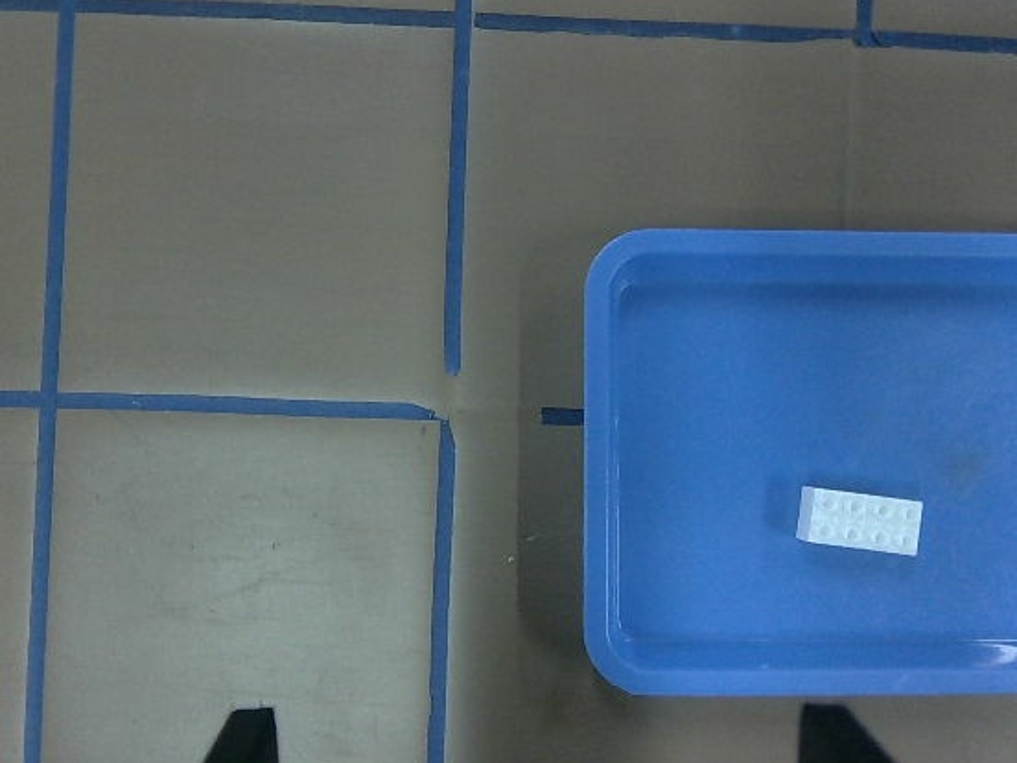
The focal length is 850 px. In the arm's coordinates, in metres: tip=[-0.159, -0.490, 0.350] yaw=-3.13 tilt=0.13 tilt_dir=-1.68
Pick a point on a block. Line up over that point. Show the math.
Block: pixel (874, 524)
Where the gripper would land: (489, 514)
Error right in the image ≈ 0.224 m
Error up in the image ≈ -0.006 m
Image right, in the arm's axes = (cos(yaw), sin(yaw)) = (cos(-3.13), sin(-3.13)) = (-1.000, -0.012)
Image up, in the arm's axes = (-sin(yaw), cos(yaw)) = (0.012, -1.000)
Move = error right × image right + error up × image up = 0.224 × (-1.000, -0.012) + (-0.006) × (0.012, -1.000) = (-0.224, 0.003) m
Target = tip + move = (-0.159, -0.490) + (-0.224, 0.003) = (-0.383, -0.487) m
Distance to move = √((-0.224)² + 0.003²) = 0.224 m
Lined up before moving (within 0.02 m)? 0.224 ≥ 0.02, so no
